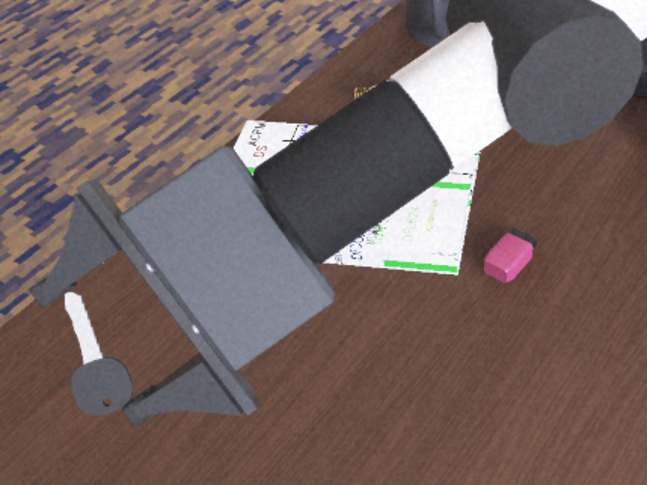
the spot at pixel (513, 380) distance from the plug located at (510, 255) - 10.0 cm.
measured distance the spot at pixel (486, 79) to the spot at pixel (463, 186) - 31.8 cm.
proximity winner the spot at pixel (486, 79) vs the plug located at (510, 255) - The spot at pixel (486, 79).
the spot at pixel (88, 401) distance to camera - 41.4 cm.
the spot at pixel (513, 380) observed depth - 58.4 cm.
